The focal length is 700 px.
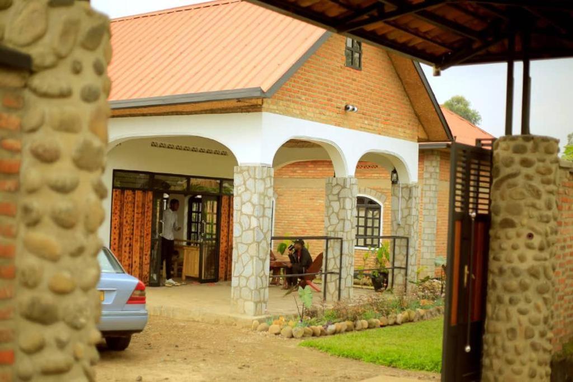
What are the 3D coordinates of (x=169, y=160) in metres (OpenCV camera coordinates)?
(-2.83, -0.75, 17.06)

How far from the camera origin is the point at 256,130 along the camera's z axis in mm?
12672

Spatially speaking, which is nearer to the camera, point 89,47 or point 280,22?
point 89,47

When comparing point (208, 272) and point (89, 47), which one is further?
point (208, 272)

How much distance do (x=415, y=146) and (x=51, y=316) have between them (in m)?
14.9

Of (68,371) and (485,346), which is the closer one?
(68,371)

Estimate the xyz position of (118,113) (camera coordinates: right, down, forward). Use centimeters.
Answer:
(-351, -163, 1475)

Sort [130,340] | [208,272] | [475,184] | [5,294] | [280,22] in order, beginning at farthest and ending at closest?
[208,272], [280,22], [130,340], [475,184], [5,294]

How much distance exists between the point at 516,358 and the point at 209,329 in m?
5.83

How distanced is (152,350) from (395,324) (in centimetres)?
521

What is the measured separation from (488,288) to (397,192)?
9798mm

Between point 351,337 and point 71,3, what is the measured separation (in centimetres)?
910

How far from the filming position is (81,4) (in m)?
3.57

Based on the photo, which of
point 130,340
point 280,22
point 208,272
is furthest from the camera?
point 208,272

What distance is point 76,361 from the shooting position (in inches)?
139

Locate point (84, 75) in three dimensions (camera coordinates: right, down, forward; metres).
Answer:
(-1.03, -0.59, 3.59)

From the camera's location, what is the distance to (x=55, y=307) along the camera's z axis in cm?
341

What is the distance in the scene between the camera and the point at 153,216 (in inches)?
658

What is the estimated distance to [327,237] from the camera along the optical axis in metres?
14.5

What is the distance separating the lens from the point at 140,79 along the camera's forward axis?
15062 millimetres

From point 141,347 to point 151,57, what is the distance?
7.79 meters

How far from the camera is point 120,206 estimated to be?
16.1m

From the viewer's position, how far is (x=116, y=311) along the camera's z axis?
9.16 metres
